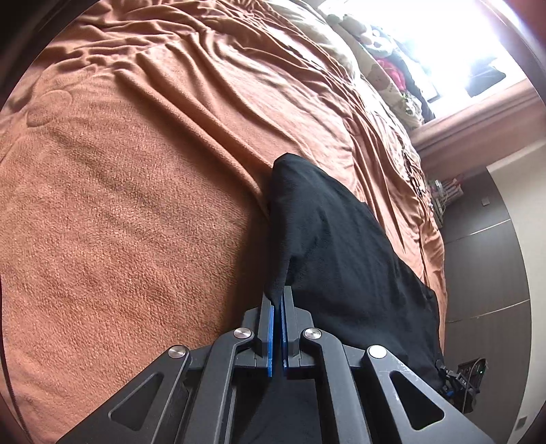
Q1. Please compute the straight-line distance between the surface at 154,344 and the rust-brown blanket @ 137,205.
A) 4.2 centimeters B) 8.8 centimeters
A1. B

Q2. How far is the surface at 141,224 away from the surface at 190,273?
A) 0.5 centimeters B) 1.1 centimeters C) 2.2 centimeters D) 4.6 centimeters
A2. D

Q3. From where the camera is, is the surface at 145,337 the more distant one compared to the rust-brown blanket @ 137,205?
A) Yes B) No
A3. B

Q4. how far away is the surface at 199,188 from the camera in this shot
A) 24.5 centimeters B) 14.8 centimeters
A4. B

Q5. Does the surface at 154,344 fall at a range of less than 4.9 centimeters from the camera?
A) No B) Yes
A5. A

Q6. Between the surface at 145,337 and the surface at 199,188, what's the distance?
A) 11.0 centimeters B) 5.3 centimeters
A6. A

